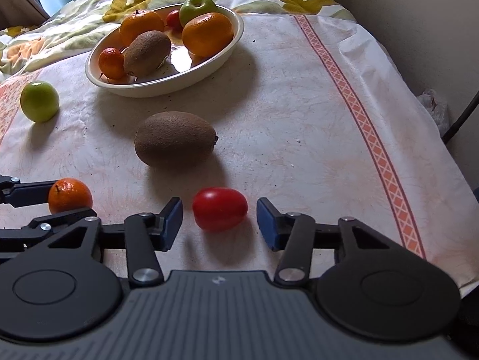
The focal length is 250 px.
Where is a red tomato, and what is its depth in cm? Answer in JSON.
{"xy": [220, 213], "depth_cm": 13.4}
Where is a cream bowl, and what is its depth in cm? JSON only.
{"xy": [213, 65], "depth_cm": 23.7}
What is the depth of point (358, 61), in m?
0.24
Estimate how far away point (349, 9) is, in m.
0.90
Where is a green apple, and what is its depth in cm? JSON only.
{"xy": [40, 101], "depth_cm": 24.4}
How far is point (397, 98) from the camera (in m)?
0.17
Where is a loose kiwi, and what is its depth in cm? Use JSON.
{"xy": [175, 138], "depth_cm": 17.7}
